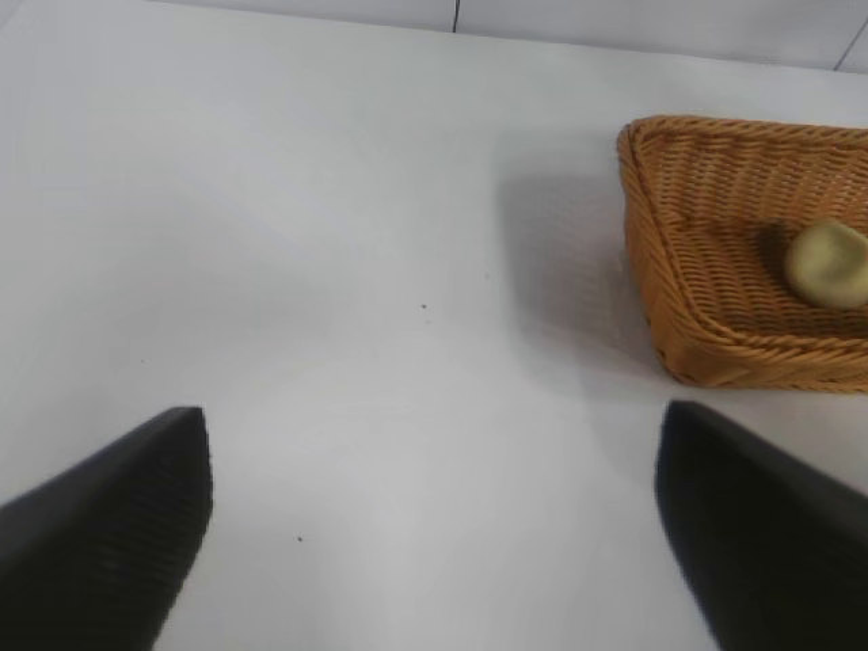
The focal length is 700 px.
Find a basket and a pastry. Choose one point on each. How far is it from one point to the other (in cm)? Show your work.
Basket: pixel (680, 205), depth: about 51.3 cm
Pastry: pixel (827, 263), depth: about 45.9 cm
Gap across the image: about 9.0 cm
Depth gap = 51.3 - 45.9 = 5.4 cm
Total distance = sqrt(gap across the image^2 + depth gap^2) = sqrt(9.0^2 + 5.4^2) = 10.5 cm
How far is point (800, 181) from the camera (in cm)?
50.1
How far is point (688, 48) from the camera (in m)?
0.689
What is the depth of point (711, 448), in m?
0.104
